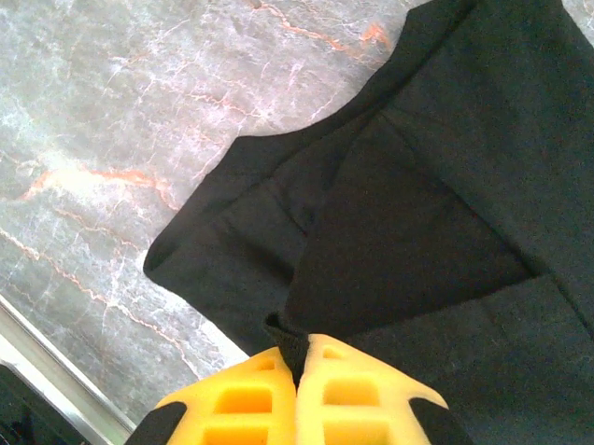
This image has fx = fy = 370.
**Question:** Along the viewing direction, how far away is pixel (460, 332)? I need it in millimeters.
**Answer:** 208 millimeters from the camera.

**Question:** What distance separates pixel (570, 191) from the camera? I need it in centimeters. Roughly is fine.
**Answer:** It's about 21 centimeters away.

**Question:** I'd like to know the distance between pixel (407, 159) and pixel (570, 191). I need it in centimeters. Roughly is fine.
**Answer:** roughly 9 centimeters

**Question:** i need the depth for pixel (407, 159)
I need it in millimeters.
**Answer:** About 210 millimeters from the camera.

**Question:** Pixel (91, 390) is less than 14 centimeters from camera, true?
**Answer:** No

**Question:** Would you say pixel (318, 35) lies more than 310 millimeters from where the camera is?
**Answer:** No

